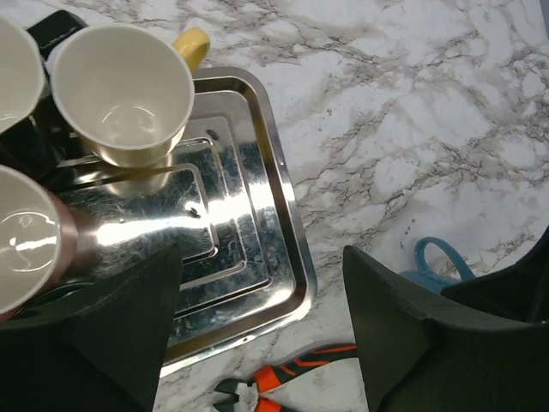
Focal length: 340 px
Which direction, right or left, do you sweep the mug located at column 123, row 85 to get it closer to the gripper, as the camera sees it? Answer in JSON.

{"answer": "right"}

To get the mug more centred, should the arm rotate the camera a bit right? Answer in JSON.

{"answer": "no"}

